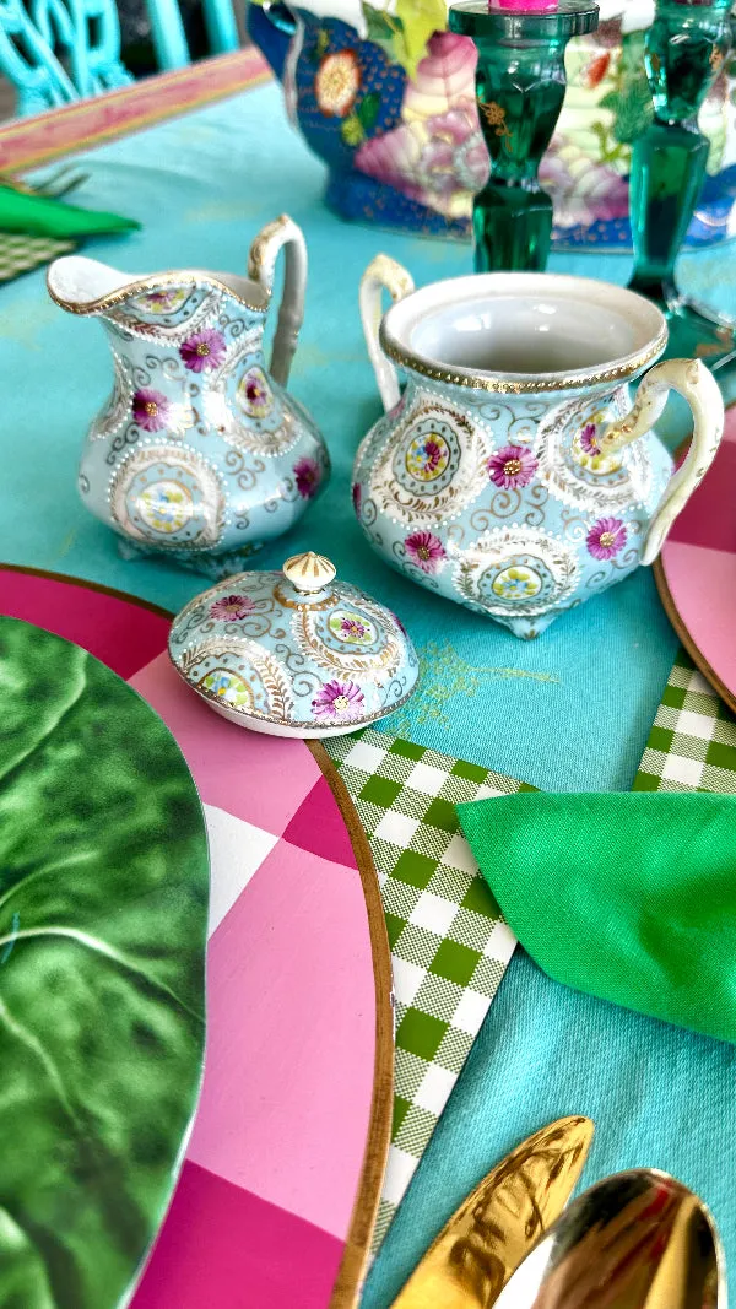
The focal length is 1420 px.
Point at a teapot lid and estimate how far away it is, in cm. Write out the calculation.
Pixel: (295, 650)
Edges: (169, 632), (418, 671)
Span in pixels = √((418 − 169)² + (671 − 632)²) = 252 px
Physical span ≈ 8.3 cm
Depth = focal length × physical span / span in pixels = 1420 × 8.3 / 252 = 46.8 cm
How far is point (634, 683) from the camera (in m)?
0.509
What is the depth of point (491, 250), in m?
0.619
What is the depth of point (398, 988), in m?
0.407
